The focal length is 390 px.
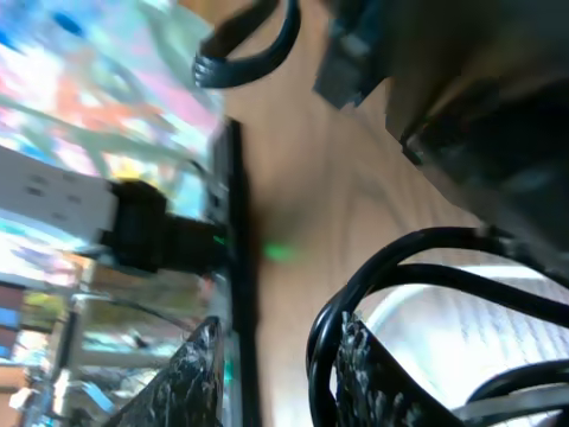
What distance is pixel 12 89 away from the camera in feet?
2.855

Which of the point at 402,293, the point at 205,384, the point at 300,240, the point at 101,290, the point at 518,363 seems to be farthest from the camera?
the point at 101,290

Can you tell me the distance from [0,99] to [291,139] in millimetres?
853

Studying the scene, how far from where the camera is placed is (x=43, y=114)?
3.065ft

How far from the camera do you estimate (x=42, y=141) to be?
0.997 meters

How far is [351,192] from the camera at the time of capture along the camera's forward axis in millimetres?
317

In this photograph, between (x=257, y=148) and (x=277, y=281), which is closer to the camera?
(x=277, y=281)

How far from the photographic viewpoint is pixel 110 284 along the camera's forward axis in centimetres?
148.9

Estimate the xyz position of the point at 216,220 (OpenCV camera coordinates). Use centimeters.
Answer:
(-8.2, 0.8, 45.7)

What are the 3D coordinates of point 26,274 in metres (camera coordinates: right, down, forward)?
(-1.037, 0.246, 1.492)

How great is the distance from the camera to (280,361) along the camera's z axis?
339mm

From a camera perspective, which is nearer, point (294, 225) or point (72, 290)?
point (294, 225)

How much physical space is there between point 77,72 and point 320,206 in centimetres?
79.1

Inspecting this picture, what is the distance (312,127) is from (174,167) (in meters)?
0.821

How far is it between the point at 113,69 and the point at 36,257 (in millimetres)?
999

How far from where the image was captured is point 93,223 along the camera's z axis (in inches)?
13.16

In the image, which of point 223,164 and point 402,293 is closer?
point 402,293

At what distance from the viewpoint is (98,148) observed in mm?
1044

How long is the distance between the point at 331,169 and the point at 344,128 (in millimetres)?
38

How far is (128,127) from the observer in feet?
3.281

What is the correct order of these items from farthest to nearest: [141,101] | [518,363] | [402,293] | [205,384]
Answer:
1. [141,101]
2. [402,293]
3. [518,363]
4. [205,384]

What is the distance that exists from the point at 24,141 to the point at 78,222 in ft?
2.838

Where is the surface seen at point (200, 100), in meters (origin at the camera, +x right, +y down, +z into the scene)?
(-0.210, -0.284, 0.955)
